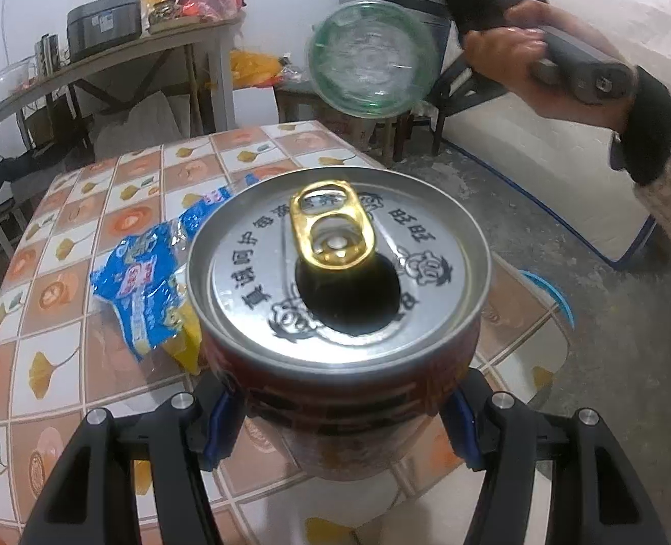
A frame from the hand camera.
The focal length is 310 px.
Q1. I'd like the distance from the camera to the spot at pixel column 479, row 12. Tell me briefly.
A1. Estimated at 6 in.

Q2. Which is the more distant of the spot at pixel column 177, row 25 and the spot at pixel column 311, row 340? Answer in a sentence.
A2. The spot at pixel column 177, row 25 is deeper.

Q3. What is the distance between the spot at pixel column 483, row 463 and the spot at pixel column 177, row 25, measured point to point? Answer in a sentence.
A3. They're about 43 in apart.

